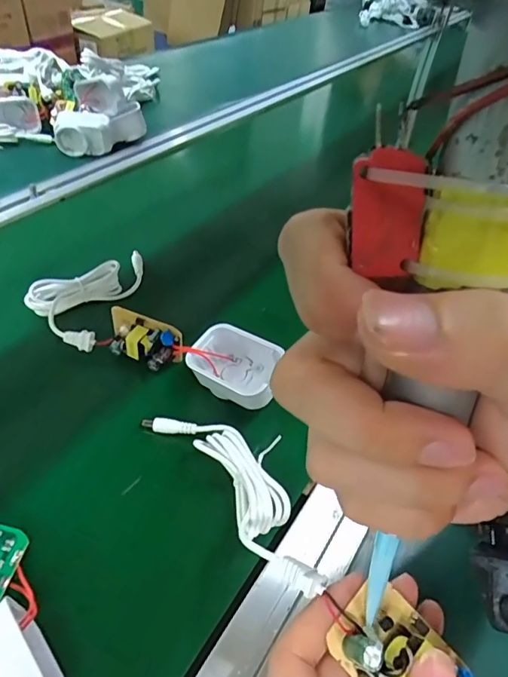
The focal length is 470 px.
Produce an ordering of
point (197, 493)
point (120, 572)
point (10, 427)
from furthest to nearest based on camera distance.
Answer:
point (10, 427) → point (197, 493) → point (120, 572)

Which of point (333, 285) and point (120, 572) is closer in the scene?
point (333, 285)

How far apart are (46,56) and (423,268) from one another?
31.94 inches

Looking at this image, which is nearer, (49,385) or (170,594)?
(170,594)

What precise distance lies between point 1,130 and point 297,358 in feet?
2.160

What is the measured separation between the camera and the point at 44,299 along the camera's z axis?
0.401m

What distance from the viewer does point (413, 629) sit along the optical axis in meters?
0.196

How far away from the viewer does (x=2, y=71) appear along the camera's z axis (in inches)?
27.24

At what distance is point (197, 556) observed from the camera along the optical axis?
0.821 feet

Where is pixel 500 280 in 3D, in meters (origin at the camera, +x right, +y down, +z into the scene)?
(0.055, -0.013, 0.106)

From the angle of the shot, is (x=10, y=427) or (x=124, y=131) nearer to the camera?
(x=10, y=427)

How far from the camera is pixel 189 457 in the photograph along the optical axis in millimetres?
307

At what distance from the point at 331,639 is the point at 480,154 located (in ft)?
0.623

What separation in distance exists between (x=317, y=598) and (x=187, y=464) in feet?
0.422

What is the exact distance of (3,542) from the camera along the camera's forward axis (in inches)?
9.79

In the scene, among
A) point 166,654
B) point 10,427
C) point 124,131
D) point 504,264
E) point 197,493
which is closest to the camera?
point 504,264

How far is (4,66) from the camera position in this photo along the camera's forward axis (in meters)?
0.693

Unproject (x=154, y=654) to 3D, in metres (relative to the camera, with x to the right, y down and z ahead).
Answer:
(-0.048, 0.152, 0.226)

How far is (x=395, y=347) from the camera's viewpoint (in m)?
0.097

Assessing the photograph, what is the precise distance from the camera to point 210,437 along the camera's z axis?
308 mm

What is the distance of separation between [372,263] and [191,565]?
0.201m

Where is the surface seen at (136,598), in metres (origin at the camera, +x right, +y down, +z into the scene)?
(-0.060, 0.132, 0.238)
